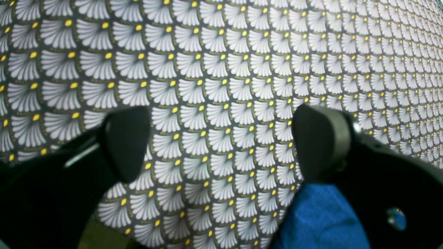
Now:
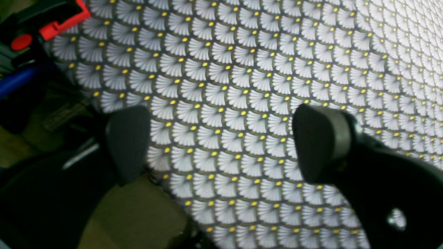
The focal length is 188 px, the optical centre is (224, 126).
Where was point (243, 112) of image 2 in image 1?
[107, 55]
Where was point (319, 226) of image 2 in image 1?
[234, 173]
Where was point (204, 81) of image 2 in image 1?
[33, 16]
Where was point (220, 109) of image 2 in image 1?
[71, 54]
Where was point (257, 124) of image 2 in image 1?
[133, 68]
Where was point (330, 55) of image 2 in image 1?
out of view
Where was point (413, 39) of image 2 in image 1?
out of view
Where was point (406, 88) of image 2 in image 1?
[316, 2]
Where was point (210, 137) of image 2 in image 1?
[64, 95]
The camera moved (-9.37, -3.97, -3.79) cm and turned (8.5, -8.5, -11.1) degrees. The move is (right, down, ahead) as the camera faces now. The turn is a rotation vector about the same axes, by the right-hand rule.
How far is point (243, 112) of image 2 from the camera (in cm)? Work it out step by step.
Match in image 1: (107, 55)
Lens distortion: small
Corrected for the turn = (107, 55) rotated by (-8.5, 8.5, 11.1) degrees = (158, 73)
Parallax in x = 158 - 243 = -85 px
Pixels from centre = 158 - 224 = -66 px
Depth = (focal length * move right - pixels from centre * move ahead) / parallax = (188 * (-9.37) - (-66) * (-3.79)) / (-85) = (-1761.56 - 250.14) / (-85) = -2011.7 / (-85) = 23.7 cm
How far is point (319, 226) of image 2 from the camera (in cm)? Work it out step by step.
Match in image 1: (234, 173)
Lens distortion: small
Corrected for the turn = (234, 173) rotated by (-8.5, 8.5, 11.1) degrees = (251, 209)
Parallax in x = 251 - 319 = -68 px
Pixels from centre = 251 - 224 = 27 px
Depth = (focal length * move right - pixels from centre * move ahead) / parallax = (188 * (-9.37) - 27 * (-3.79)) / (-68) = (-1761.56 - (-102.33)) / (-68) = -1659.23 / (-68) = 24.4 cm
